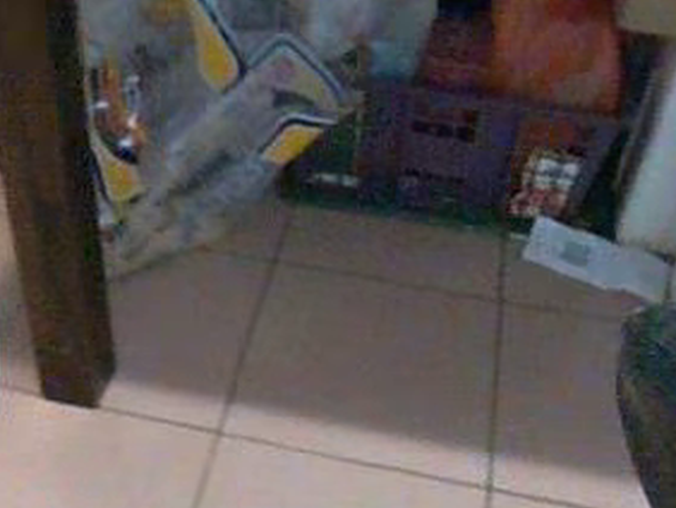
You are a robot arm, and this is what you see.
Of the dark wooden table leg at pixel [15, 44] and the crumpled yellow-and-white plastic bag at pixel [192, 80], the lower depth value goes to the dark wooden table leg.
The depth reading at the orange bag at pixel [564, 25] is 113.1 cm.
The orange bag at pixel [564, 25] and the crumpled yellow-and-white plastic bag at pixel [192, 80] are 42.5 cm apart.
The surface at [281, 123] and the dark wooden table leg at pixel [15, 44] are 39.3 cm apart.
